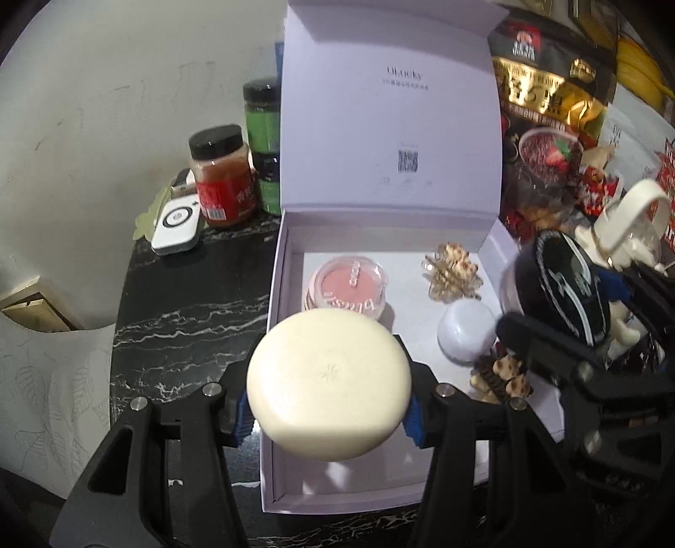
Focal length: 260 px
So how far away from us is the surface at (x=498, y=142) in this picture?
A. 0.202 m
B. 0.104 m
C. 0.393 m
A
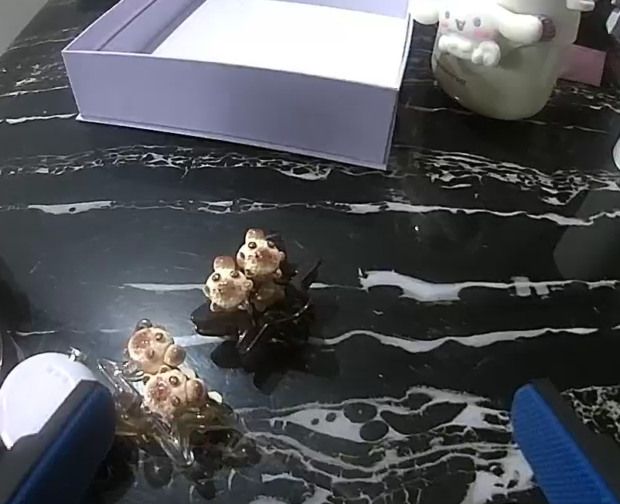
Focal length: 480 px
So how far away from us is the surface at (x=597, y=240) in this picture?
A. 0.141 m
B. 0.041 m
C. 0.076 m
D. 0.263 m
D
